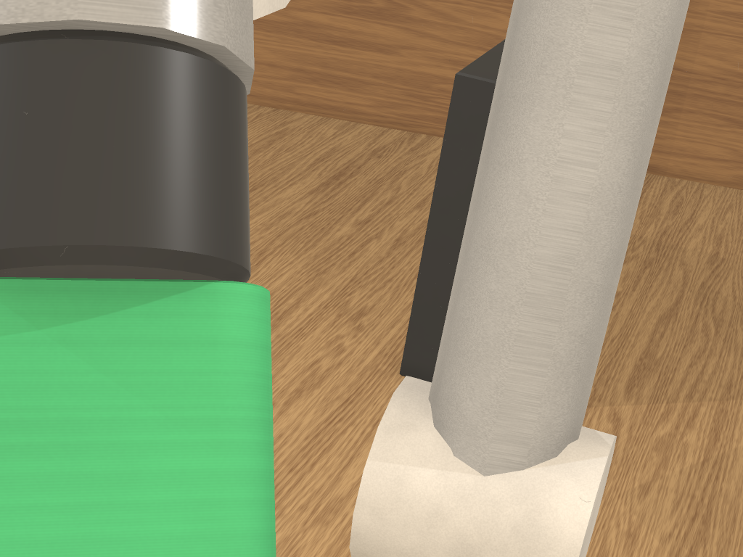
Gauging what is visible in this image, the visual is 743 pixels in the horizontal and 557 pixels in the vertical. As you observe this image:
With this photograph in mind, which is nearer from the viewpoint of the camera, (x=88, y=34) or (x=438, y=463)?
(x=88, y=34)

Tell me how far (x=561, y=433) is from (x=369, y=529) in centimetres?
9.1

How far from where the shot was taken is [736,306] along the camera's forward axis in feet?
10.735

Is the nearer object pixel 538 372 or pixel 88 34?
pixel 88 34

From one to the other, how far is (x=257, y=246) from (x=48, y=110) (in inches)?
114.01

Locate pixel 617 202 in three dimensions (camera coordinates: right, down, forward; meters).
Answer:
(0.097, -0.030, 0.557)

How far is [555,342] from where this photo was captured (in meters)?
0.570

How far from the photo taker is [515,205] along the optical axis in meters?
0.558

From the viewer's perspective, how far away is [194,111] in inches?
10.42

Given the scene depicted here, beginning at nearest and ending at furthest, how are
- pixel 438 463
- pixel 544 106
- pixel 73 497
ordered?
pixel 73 497 < pixel 544 106 < pixel 438 463

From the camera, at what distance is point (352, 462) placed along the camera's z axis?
7.700ft

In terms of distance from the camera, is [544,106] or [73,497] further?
[544,106]

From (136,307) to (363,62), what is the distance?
3856 mm

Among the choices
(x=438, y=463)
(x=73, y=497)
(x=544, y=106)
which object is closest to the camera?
(x=73, y=497)

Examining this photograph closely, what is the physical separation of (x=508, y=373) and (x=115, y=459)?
0.332 meters

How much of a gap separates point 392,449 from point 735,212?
3486 millimetres

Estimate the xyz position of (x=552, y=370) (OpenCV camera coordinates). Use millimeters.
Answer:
(74, 37, 575)

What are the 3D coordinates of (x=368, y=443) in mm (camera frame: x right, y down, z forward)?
(-6, 282, 2413)

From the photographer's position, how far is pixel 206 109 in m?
0.267

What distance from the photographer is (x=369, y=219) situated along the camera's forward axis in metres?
3.415

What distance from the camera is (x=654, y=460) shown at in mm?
2521

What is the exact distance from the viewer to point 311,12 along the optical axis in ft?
13.208

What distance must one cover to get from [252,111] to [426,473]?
3.549 meters
